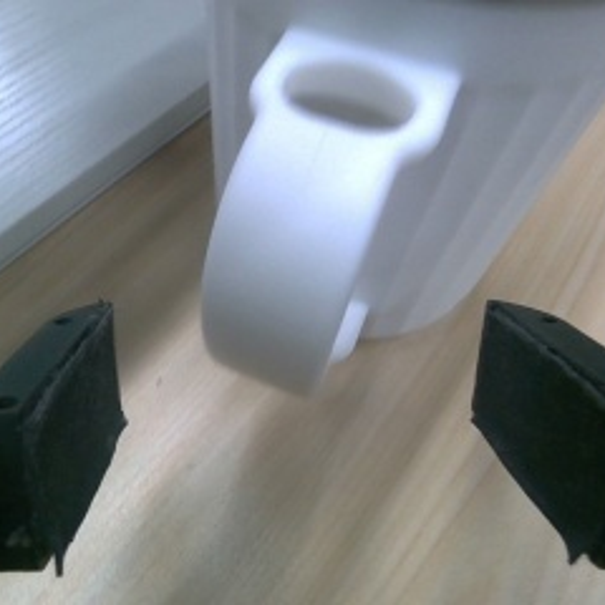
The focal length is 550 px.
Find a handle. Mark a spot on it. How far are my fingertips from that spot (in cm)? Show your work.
Where the fingertips would meet: pixel (294, 334), depth ~ 11.2 cm
Handle: pixel (349, 104), depth ~ 8.3 cm
Forward = object depth - fingertip depth = 8.3 - 11.2 = -2.9 cm
Right of the fingertips ~ 0.6 cm
Down from the fingertips ~ -3.7 cm
Total distance = sqrt(forward**2 + right**2 + down**2) = sqrt((-2.9)**2 + 0.6**2 + (-3.7)**2) = 4.7 cm
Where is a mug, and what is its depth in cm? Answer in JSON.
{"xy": [424, 99], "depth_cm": 7.5}
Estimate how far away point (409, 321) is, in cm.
14.5
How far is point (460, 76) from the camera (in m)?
0.079
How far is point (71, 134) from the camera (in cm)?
17.5
